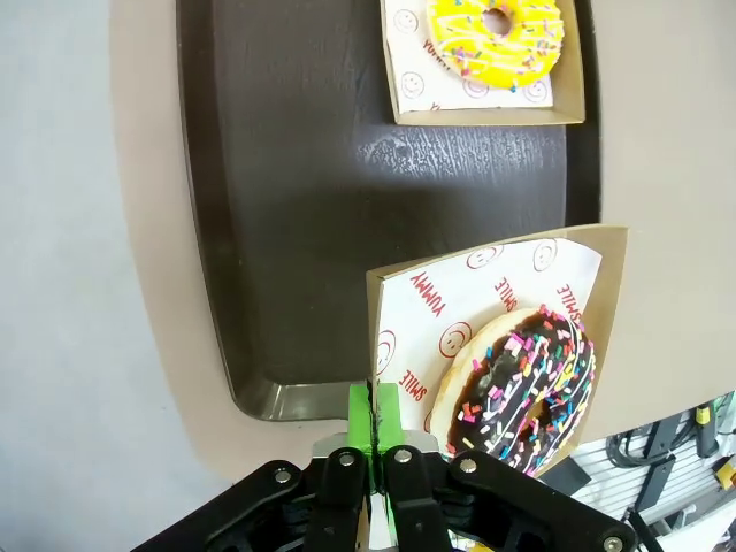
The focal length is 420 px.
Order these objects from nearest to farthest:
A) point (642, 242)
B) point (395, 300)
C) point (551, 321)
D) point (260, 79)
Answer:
point (395, 300) < point (551, 321) < point (260, 79) < point (642, 242)

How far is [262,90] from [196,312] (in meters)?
0.176

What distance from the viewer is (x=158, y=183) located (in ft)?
0.906

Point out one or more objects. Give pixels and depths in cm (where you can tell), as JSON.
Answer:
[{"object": "sprinkled chocolate donut", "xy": [524, 391], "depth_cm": 16.8}, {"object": "cardboard tray", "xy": [605, 334]}]

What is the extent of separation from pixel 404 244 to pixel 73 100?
0.291 m

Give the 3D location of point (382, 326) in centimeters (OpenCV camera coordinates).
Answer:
(0.5, 1.6, 15.0)

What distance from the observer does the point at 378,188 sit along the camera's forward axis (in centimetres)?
28.5

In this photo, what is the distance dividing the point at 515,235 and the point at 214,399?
0.285 meters

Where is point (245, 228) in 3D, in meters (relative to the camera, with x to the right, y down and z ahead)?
(-0.088, -0.039, 0.291)

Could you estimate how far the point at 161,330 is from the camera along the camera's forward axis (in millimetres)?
315

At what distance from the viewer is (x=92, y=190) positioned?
11.51 inches

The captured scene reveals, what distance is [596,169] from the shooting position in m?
0.261

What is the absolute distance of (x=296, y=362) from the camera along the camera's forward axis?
0.328m

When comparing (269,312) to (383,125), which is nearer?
(383,125)

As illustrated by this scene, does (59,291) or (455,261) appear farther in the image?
(59,291)

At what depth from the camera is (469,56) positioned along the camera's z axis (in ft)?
0.728

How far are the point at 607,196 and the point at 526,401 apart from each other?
0.216 m

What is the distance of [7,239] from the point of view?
302mm
